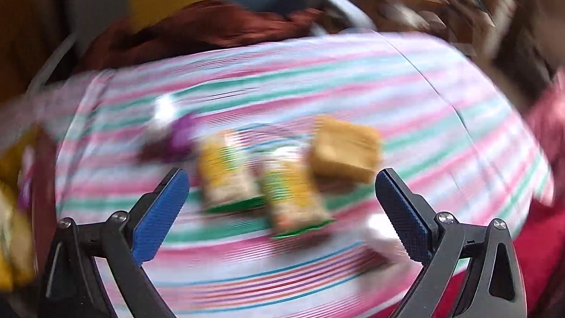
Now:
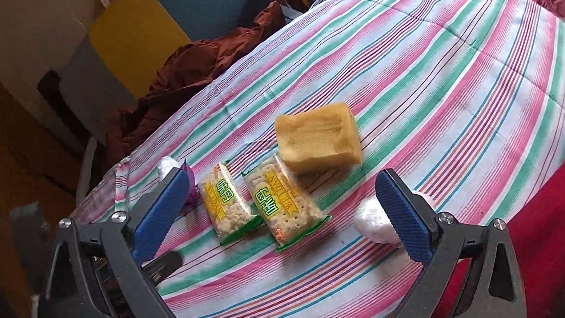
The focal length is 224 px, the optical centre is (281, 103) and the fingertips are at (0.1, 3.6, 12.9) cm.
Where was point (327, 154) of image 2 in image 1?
[356, 165]
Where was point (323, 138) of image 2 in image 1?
[355, 151]
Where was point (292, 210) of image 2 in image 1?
[301, 203]
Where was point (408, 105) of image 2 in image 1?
[412, 155]
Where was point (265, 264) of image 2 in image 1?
[251, 247]
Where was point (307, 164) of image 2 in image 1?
[332, 166]
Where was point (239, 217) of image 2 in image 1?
[237, 191]
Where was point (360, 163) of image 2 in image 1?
[368, 183]
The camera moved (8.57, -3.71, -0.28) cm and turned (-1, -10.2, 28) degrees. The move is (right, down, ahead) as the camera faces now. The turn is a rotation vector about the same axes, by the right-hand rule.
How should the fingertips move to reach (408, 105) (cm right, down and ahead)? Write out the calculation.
In image 1: (412, 155)
Lens distortion: too large to triangulate
Depth by eye ≈ 22.0 cm
Right of the camera ≈ 14.0 cm
Down from the camera ≈ 0.2 cm
From the fingertips = (right, down, depth) - fingertips = (14.0, 0.2, 22.0) - (0.1, 3.6, 12.9) = (13.9, -3.4, 9.1) cm
Would the fingertips close on that exact spot? no
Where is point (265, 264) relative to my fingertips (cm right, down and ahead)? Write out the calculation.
In image 1: (251, 247)
Lens distortion: too large to triangulate
Depth by eye ≈ 18.3 cm
Right of the camera ≈ -1.6 cm
Down from the camera ≈ 16.2 cm
From the fingertips = (right, down, depth) - fingertips = (-1.6, 16.2, 18.3) - (0.1, 3.6, 12.9) = (-1.7, 12.6, 5.4) cm
Would the fingertips close on that exact spot? no
